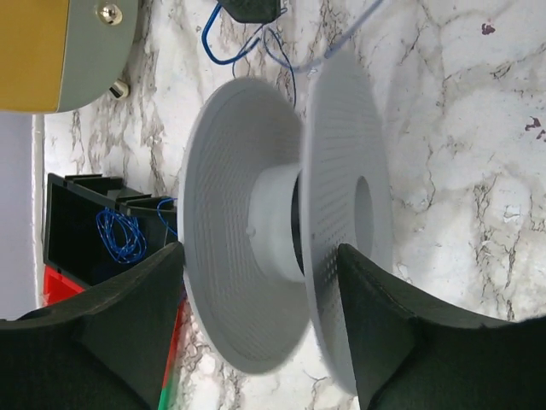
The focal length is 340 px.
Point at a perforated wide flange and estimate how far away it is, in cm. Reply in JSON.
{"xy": [252, 313], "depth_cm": 17.1}
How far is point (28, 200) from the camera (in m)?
0.560
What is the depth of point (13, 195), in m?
0.539
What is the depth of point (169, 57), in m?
0.387
